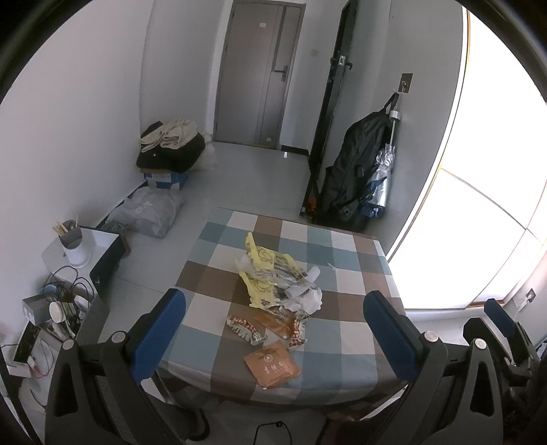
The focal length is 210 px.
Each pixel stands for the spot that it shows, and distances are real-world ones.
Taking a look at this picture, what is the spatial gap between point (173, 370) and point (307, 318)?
8.73 inches

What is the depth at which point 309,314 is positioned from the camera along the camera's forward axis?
331mm

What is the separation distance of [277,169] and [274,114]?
2.756ft

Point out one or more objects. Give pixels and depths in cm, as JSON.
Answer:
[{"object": "checked table", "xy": [355, 246], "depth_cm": 48.8}]

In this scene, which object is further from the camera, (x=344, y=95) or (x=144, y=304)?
(x=344, y=95)

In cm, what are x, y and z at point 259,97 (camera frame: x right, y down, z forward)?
(-15.1, -159.1, 208.8)

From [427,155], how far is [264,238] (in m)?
0.44

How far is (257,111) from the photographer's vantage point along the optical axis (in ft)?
7.22

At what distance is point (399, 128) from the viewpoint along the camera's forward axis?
499mm

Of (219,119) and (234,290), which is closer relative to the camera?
(234,290)

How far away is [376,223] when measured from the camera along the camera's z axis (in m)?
0.61

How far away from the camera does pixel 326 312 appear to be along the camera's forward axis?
0.34 metres

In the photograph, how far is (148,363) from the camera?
6.0 cm

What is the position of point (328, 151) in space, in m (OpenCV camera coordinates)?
(0.353, -0.524, 1.251)

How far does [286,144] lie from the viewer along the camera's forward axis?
2.44 meters

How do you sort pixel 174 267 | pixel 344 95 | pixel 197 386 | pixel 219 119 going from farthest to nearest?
pixel 219 119, pixel 344 95, pixel 174 267, pixel 197 386

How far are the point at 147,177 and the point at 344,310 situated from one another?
1471 millimetres

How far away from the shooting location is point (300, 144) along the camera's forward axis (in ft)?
7.94
